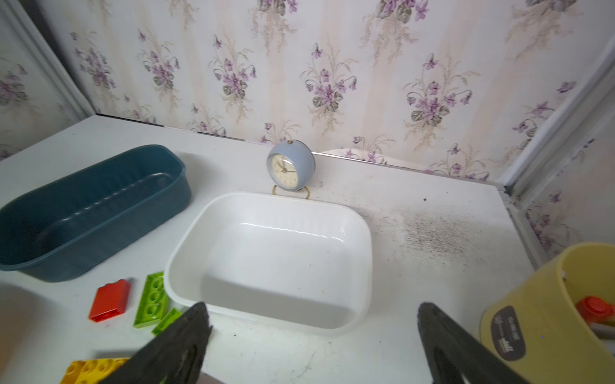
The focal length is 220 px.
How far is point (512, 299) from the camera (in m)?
0.20
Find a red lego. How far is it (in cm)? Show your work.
Location: (110, 301)
Endpoints: (95, 295), (127, 305)
Span in pixels = √((127 - 95)² + (305 - 295)²) = 34 px
Physical span ≈ 4.3 cm
Depth = focal length × physical span / span in pixels = 220 × 4.3 / 34 = 27.8 cm
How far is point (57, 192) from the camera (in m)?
0.36
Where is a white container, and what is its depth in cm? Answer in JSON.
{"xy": [276, 259], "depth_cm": 33.0}
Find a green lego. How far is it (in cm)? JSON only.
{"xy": [151, 299], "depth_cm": 28.6}
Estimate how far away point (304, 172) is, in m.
0.37
